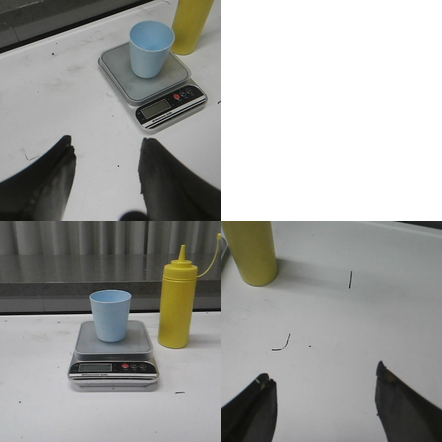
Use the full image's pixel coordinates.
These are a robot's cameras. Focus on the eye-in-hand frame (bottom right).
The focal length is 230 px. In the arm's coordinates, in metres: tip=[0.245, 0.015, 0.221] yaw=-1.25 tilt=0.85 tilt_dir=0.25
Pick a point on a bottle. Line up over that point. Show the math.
Bottle: at (251, 251)
Spot straight below the gripper: (315, 424)
Error right in the picture ~ -0.087 m
Error up in the picture ~ 0.208 m
Picture right, in the arm's axes = (cos(yaw), sin(yaw)) = (cos(-1.25), sin(-1.25)) = (0.315, -0.949)
Picture up, in the arm's axes = (-sin(yaw), cos(yaw)) = (0.949, 0.315)
Move = error right * picture right + error up * picture up = -0.087 * (0.315, -0.949) + 0.208 * (0.949, 0.315) = (0.170, 0.148) m
Goal = tip + move = (0.245, 0.015) + (0.170, 0.148) = (0.415, 0.163) m
Distance to move = sqrt(0.170**2 + 0.148**2) = 0.225 m
Lined up before the move (within 0.02 m)? 0.225 >= 0.02, so no
